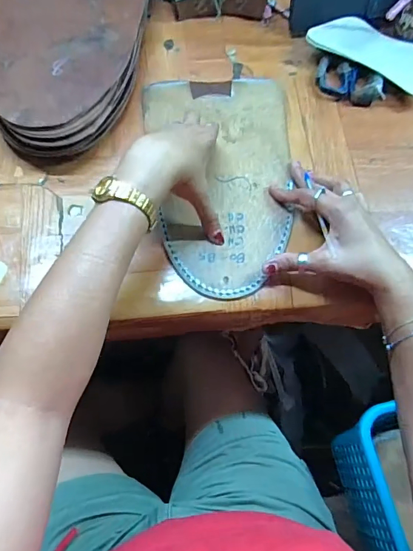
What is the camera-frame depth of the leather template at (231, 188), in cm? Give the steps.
Opposite edges: (214, 87), (233, 300)
Real size parallel to the image plane ≈ 24.5 cm
Apparent size = √((233 − 214)² + (300 − 87)²) = 214 px
Focal length ≈ 410 px
Distance = focal length × real size / apparent size = 410 × 24.5 / 214 = 46.9 cm
